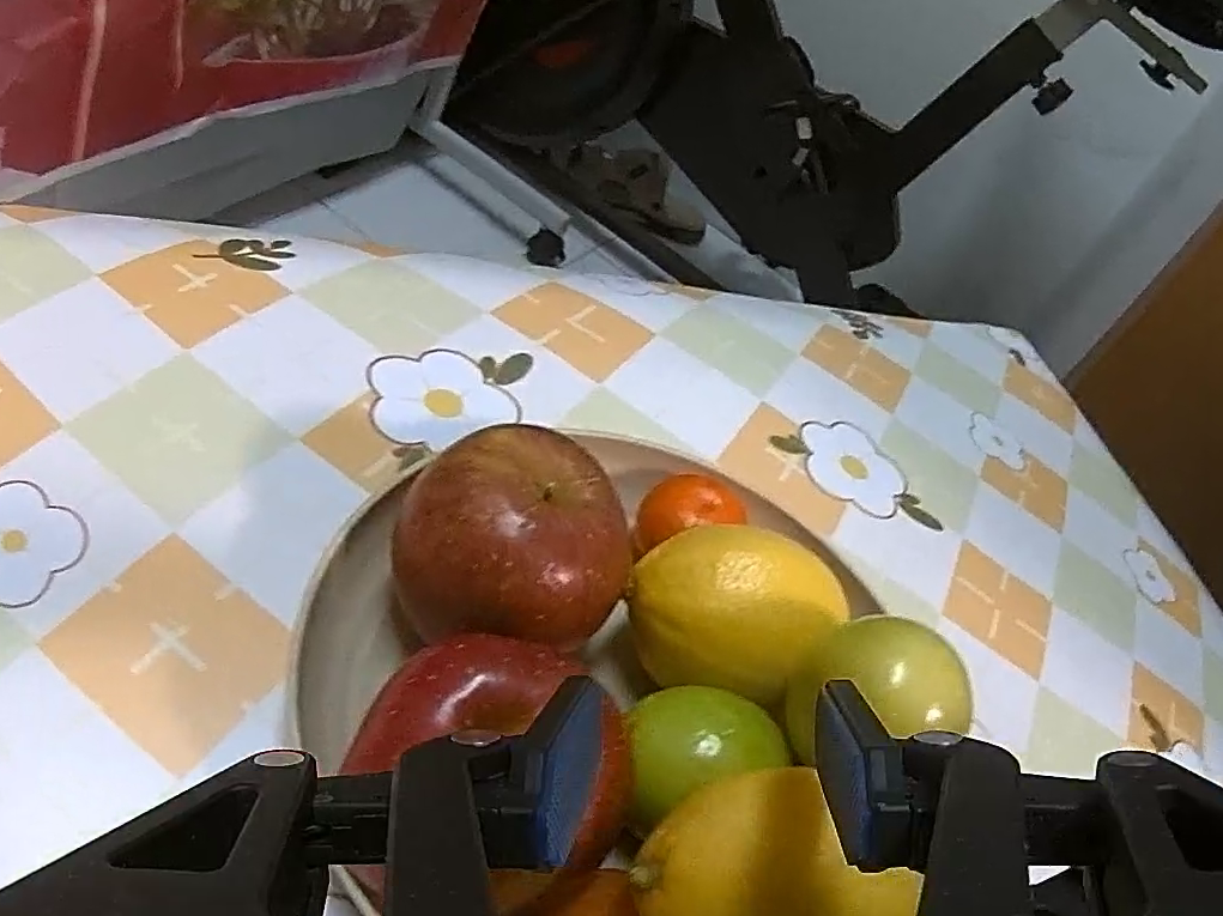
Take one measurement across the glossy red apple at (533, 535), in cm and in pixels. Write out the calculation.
Physical span ≈ 6.0 cm
Endpoints: (395, 530), (628, 540)
Apparent span = √((628 − 395)² + (540 − 530)²) = 233 px
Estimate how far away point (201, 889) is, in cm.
6.4
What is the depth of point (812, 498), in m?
0.360
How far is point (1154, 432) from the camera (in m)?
0.792
